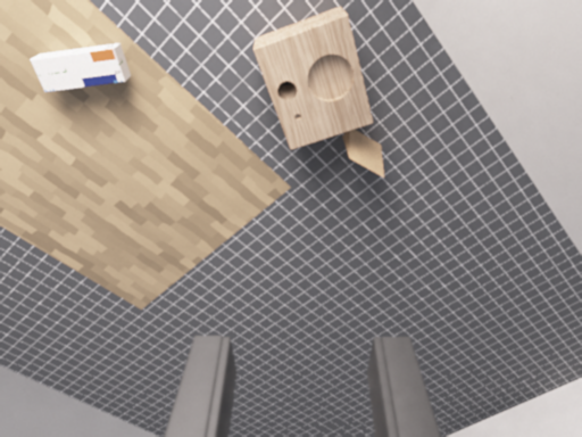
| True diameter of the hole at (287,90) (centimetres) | 2 |
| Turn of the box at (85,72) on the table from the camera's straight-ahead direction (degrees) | 86 |
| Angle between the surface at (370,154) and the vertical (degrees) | 14 |
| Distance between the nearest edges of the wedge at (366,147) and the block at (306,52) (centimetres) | 2 |
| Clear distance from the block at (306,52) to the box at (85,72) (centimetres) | 14 |
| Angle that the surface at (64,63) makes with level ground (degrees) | 0 |
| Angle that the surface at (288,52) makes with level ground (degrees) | 0 |
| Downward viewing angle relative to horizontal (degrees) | 55 |
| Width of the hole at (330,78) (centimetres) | 5 |
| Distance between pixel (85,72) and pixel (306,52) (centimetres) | 23 |
